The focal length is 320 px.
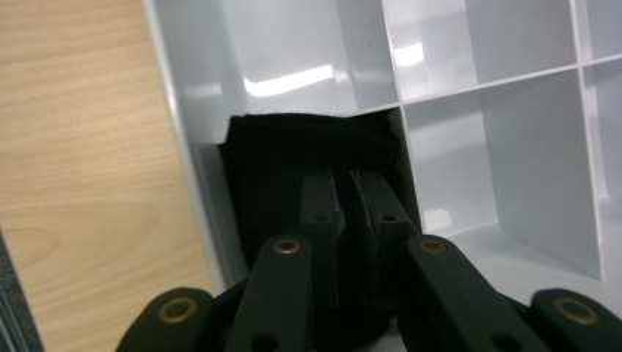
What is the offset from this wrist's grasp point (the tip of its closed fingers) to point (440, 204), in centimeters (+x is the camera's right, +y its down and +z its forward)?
(5.6, 0.7, 4.8)

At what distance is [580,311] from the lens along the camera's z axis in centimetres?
5.3

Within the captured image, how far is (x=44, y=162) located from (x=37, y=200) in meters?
0.018

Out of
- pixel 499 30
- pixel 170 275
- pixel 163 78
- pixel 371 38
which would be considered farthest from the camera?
pixel 170 275

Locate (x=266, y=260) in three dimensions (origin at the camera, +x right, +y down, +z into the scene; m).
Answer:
(-0.009, 0.017, 0.066)

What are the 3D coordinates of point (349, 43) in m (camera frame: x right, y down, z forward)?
(0.017, -0.060, 0.144)

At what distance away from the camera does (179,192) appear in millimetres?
151

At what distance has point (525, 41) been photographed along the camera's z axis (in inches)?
4.76

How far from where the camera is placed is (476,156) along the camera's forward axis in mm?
160

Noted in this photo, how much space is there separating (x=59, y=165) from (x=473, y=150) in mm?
197

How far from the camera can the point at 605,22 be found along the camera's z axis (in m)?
0.150

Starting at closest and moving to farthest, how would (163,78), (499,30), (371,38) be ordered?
(163,78)
(371,38)
(499,30)

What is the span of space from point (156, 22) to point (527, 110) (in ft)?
0.441

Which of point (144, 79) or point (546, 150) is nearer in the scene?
point (546, 150)

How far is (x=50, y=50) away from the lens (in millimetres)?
139

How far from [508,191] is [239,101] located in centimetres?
13.3

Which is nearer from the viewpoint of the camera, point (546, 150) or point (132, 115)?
point (546, 150)

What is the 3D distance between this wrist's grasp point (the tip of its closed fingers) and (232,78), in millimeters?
75

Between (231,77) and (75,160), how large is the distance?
0.266ft

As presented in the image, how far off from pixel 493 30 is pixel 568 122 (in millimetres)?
53

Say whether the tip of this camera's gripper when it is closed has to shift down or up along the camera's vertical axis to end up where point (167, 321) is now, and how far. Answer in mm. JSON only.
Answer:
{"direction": "down", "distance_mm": 17}

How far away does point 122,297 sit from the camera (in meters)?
0.154

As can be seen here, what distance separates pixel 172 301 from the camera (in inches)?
2.27

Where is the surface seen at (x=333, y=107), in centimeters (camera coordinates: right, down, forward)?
(1.1, -3.3, 15.2)

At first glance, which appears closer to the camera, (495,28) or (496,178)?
(495,28)

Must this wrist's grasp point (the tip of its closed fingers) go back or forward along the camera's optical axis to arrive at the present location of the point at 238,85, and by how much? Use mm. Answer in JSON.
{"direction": "forward", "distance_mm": 32}

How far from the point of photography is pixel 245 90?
0.482ft
